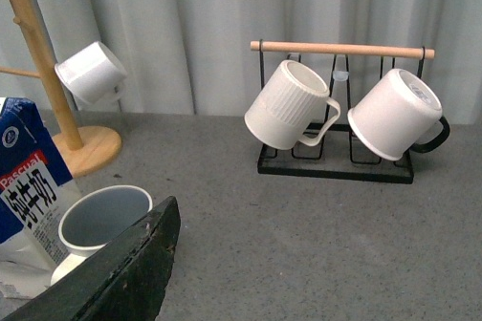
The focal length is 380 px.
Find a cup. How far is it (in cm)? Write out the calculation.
Position in the image: (295, 95)
Edges: (270, 145), (319, 77)
Size in pixels = sqrt((319 - 270)^2 + (145 - 77)^2) = 84 px
Physical size: about 11.3 cm
Distance from the camera = focal length * physical size / size in pixels = 380 * 11.3 / 84 = 51.1 cm
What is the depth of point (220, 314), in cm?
37.0
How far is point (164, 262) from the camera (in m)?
0.088
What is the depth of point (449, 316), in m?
0.368
